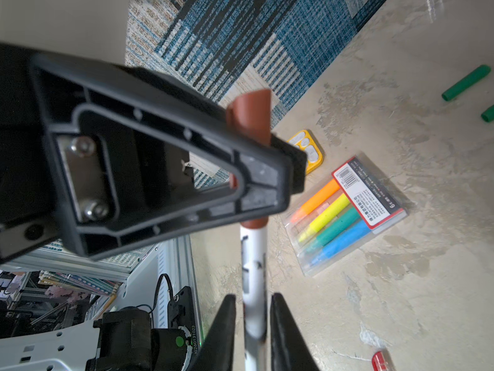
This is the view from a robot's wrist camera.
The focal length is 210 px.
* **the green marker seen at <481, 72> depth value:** 23.8 centimeters.
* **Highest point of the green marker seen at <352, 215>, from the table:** 1.7 centimeters.
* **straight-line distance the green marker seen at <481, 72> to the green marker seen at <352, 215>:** 20.4 centimeters.
